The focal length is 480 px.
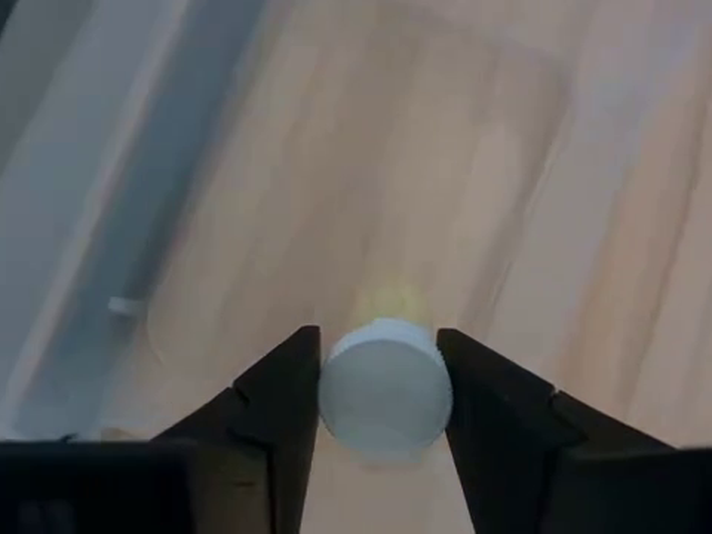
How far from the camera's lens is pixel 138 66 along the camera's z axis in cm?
18.5

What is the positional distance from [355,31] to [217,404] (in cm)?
16.3

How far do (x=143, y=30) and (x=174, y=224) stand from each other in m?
0.079

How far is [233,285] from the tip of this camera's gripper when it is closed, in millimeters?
83

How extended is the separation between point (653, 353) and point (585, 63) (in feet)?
0.354

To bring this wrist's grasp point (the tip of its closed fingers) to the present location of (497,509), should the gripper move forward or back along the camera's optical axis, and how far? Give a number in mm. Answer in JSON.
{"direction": "back", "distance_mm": 34}

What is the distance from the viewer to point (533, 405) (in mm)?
69

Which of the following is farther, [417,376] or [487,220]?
[487,220]

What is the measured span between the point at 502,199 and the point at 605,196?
0.037 metres

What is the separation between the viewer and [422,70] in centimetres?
18.3

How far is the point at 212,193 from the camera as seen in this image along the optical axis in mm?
180

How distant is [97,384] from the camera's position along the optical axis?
0.553 feet

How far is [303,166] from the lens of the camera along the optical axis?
180 mm

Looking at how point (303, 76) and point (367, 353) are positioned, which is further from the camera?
point (303, 76)

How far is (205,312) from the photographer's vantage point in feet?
0.564

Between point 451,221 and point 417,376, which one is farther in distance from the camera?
point 451,221

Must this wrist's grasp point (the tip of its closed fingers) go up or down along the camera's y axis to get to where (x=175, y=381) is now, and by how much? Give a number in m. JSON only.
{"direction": "down", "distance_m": 0.021}

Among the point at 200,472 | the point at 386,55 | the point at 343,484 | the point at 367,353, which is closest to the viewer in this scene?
the point at 200,472

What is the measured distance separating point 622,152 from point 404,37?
0.091 meters

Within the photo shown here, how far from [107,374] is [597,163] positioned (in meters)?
0.192

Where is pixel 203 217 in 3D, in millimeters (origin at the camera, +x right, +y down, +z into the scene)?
(-57, -19, 178)

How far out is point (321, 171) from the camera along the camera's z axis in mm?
179

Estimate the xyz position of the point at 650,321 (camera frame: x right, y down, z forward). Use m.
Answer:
(0.101, 0.019, 0.167)

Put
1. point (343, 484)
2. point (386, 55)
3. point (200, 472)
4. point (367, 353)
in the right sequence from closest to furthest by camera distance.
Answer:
point (200, 472) < point (367, 353) < point (343, 484) < point (386, 55)

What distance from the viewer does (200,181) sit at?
18.0cm

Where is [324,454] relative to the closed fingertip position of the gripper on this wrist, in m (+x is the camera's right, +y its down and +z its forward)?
(-0.018, 0.045, 0.056)

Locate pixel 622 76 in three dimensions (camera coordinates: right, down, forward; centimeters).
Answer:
(9.8, -7.0, 17.9)
